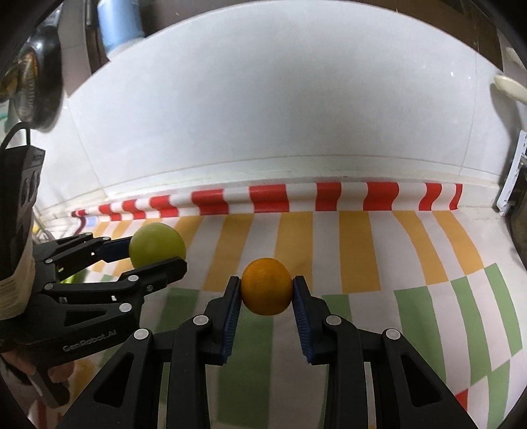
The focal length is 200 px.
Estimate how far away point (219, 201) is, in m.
0.242
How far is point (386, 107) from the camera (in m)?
0.162
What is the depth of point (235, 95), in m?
0.177
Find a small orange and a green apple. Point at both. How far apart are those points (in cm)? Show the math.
Small orange: at (266, 288), depth ~ 10.1 cm
Green apple: at (156, 242), depth ~ 13.4 cm
Offset across the image ~ 8.3 cm
Depth offset = 13.4 - 10.1 = 3.3 cm
Distance = sqrt(offset across the image**2 + depth offset**2) = sqrt(8.3**2 + 3.3**2) = 8.9 cm
